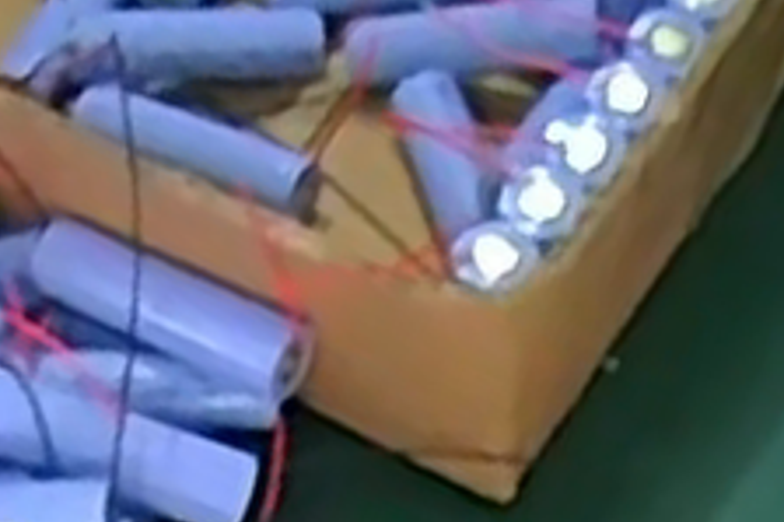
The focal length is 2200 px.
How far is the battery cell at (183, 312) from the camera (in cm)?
48.1
